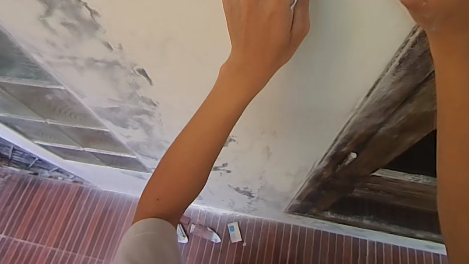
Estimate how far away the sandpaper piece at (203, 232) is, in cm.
147.2
